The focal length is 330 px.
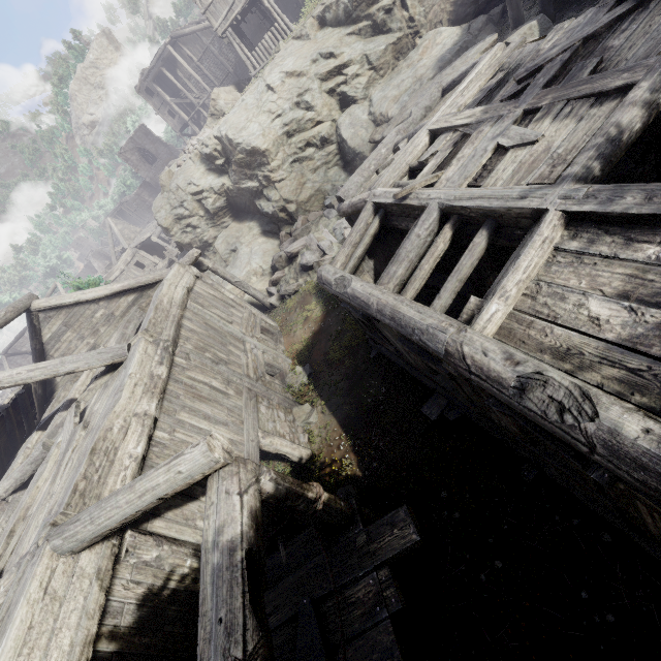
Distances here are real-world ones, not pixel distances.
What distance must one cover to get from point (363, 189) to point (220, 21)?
62.7 feet

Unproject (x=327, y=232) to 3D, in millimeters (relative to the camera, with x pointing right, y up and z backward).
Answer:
(-114, 4321, -14633)

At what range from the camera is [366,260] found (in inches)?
322

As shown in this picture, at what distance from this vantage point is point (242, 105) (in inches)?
665

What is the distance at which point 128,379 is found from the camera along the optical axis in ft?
21.9

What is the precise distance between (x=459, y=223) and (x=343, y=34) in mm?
16249

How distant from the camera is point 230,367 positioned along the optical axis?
31.6 feet

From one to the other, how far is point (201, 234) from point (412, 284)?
18115 mm

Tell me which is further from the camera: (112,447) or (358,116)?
(358,116)

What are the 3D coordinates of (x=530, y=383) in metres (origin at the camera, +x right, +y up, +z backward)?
(1.95, -0.52, -3.23)

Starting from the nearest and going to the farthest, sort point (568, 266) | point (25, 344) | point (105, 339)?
1. point (568, 266)
2. point (105, 339)
3. point (25, 344)

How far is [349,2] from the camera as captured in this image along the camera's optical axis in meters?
15.3

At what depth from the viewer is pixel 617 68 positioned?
4.66m

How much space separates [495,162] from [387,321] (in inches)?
128

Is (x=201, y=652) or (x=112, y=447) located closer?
(x=201, y=652)

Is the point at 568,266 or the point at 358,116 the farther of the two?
the point at 358,116

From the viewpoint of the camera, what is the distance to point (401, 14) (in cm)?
1565

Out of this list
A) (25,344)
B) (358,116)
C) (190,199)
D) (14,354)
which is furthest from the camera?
(25,344)

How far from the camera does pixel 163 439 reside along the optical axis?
6.34 meters

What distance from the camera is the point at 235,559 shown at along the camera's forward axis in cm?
319

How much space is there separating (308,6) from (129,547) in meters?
26.6

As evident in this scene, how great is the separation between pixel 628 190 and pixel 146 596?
7514 mm

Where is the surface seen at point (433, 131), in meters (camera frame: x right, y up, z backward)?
(2.38, 4.60, -7.64)
